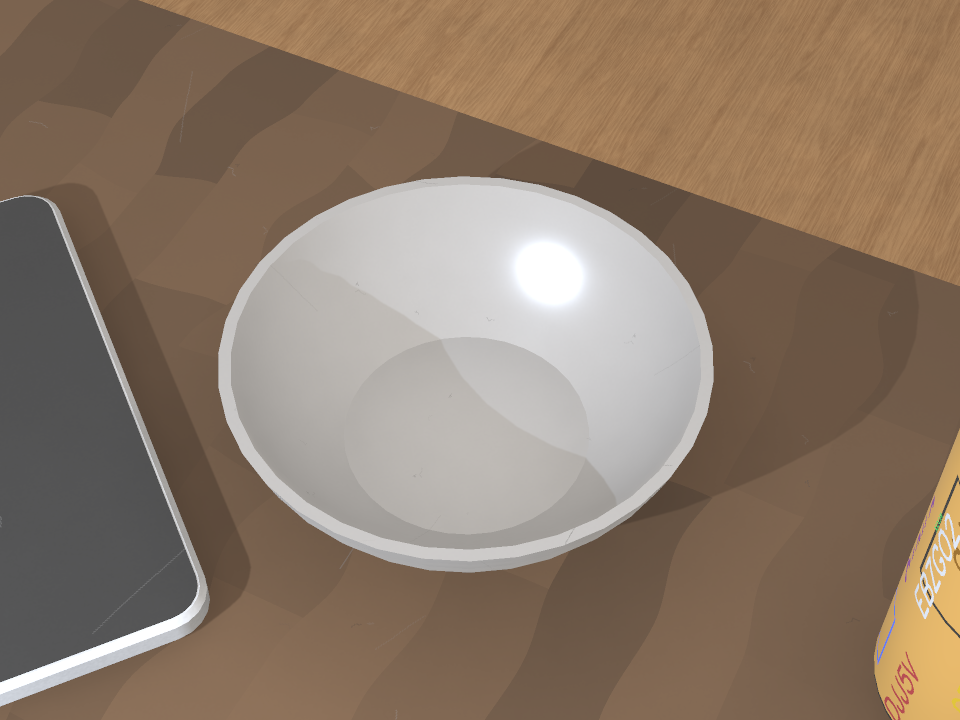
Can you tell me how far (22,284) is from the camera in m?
0.436

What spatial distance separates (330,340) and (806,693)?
14.9cm

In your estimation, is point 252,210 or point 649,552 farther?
point 252,210

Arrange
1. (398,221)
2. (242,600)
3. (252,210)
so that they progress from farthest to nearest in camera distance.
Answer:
(252,210), (398,221), (242,600)

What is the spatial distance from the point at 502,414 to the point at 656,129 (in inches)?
53.98

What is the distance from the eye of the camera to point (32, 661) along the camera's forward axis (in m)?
0.363

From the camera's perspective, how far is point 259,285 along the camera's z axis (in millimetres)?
399

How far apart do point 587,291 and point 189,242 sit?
0.388 ft

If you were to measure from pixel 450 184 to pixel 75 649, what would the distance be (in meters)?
0.151

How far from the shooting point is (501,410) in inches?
16.30

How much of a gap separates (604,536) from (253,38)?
1532 millimetres

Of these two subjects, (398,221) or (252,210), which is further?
(252,210)

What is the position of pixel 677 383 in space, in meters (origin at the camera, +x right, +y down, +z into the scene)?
(0.049, 0.006, 0.393)

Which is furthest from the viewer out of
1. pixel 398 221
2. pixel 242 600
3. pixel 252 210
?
pixel 252 210

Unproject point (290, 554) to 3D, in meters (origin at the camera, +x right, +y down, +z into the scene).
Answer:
(-0.046, 0.048, 0.391)

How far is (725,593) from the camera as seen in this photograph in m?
0.384

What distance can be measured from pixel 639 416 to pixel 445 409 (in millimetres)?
51

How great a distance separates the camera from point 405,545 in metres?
0.349

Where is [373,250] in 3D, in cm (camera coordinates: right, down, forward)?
(-2.8, -2.9, 42.3)

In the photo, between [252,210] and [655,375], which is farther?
[252,210]

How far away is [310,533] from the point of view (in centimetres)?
39.5

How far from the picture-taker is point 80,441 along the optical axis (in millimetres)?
402

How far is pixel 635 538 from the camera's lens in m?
0.394
